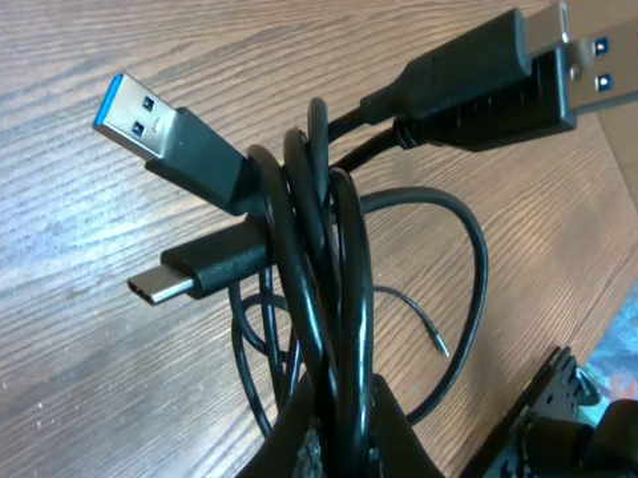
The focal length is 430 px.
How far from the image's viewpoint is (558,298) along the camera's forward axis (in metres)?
0.590

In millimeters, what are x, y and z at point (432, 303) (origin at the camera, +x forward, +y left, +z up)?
(460, -123, -70)

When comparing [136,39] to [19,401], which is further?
[136,39]

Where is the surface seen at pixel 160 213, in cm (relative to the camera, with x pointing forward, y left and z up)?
(33.5, 11.9, 1.9)

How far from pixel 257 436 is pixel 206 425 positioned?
4.2 cm

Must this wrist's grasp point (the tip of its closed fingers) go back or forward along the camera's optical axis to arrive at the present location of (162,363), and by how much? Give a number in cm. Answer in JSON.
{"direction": "forward", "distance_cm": 22.2}

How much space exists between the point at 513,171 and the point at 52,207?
537 mm

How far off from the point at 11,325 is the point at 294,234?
0.268 meters

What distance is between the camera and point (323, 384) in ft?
0.268

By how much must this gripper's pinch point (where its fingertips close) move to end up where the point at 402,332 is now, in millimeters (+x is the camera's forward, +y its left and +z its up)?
(337, -78, -61)

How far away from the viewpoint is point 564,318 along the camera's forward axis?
0.587 m

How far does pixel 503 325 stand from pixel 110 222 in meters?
0.439

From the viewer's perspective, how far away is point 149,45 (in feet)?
1.165

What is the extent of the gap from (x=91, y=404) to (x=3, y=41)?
0.249m

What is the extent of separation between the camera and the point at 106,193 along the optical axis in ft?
1.045

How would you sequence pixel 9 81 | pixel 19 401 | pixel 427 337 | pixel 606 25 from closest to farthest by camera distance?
1. pixel 19 401
2. pixel 9 81
3. pixel 427 337
4. pixel 606 25

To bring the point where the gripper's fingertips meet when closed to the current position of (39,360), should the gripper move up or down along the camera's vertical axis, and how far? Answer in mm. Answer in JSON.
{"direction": "down", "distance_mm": 42}

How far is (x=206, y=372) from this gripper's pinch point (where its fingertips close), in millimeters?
261

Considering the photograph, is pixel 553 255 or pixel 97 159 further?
pixel 553 255

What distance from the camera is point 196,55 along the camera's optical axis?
1.224ft

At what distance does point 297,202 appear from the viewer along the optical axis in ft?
0.313

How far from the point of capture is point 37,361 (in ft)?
0.921

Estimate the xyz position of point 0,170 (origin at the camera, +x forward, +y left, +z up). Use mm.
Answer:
(290, 203, 44)

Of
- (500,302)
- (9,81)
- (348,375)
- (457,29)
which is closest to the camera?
(348,375)

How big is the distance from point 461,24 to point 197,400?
1.874 ft

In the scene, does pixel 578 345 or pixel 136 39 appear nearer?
pixel 136 39

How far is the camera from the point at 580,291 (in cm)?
62.2
